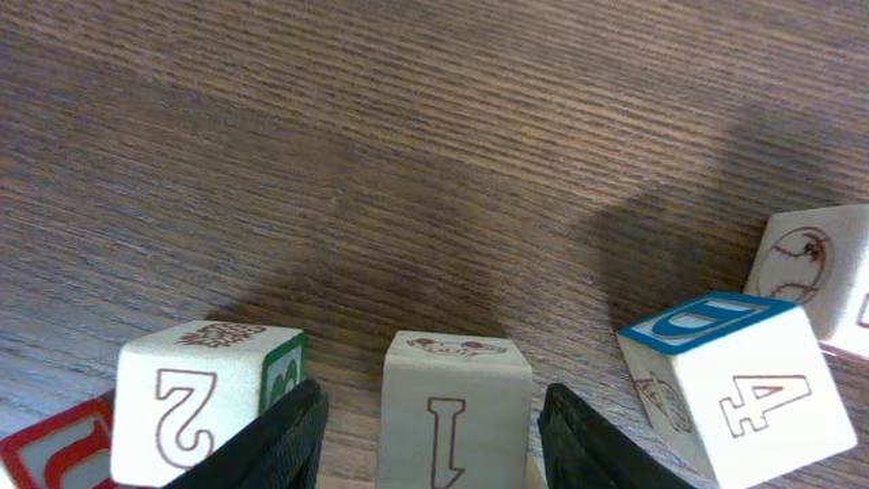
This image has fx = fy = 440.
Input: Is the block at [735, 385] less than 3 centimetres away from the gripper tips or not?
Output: no
